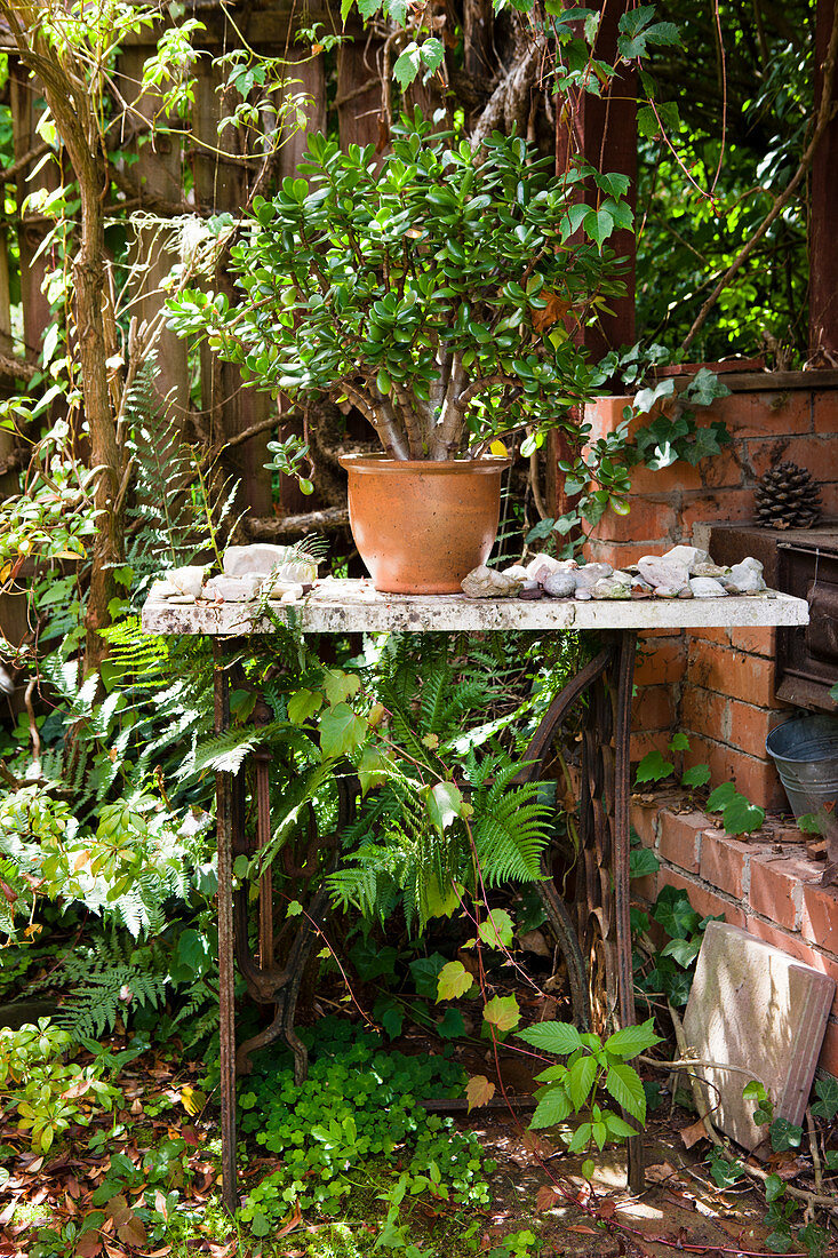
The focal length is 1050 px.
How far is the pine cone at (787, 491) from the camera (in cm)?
247.9
